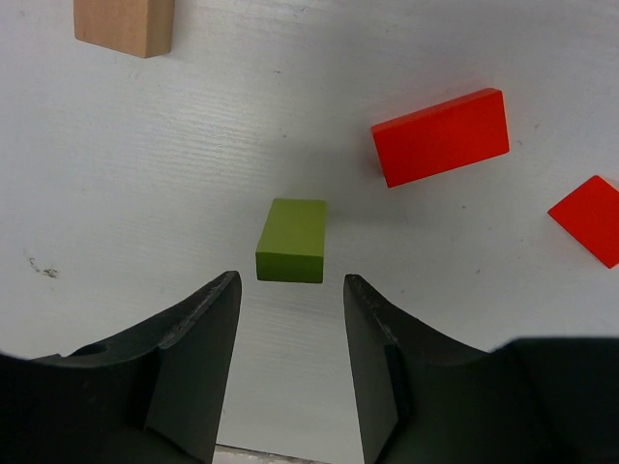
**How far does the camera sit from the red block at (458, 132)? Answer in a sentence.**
The z-distance from the camera to the red block at (458, 132) is 146 millimetres.

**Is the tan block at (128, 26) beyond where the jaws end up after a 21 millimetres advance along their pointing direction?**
Yes.

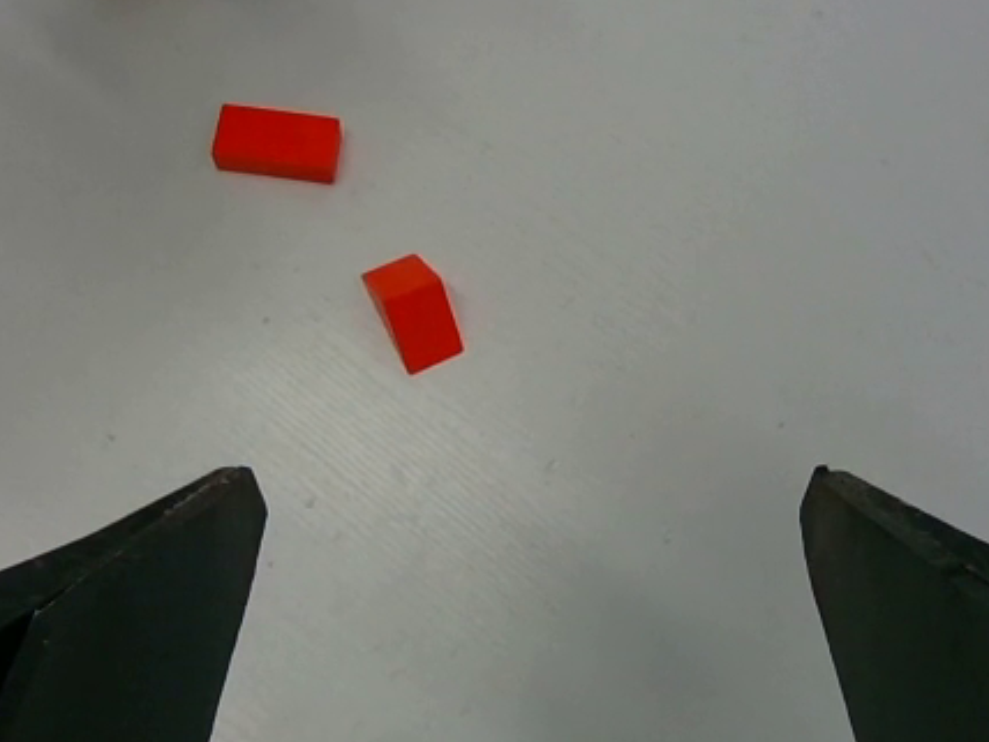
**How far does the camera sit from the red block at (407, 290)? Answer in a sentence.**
The z-distance from the camera to the red block at (407, 290) is 353 millimetres.

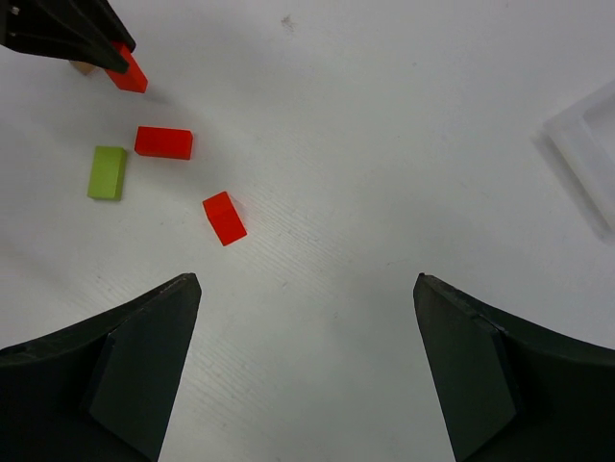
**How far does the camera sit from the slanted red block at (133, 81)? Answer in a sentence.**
The z-distance from the camera to the slanted red block at (133, 81) is 325 millimetres.

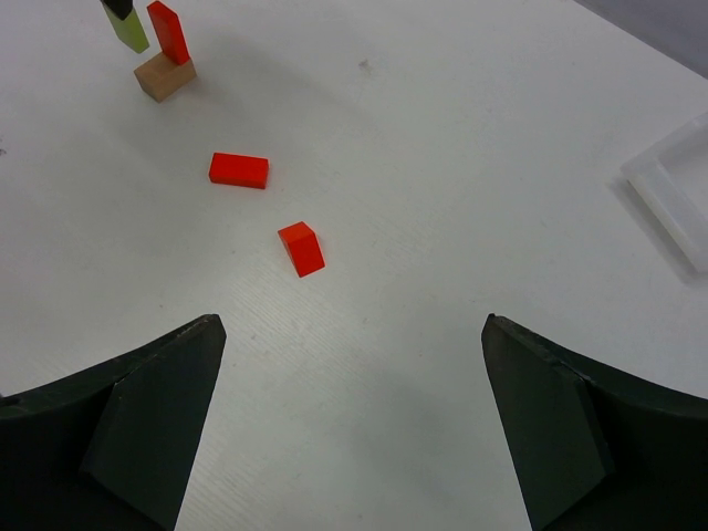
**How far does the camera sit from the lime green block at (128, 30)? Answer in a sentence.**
The z-distance from the camera to the lime green block at (128, 30) is 344 millimetres.

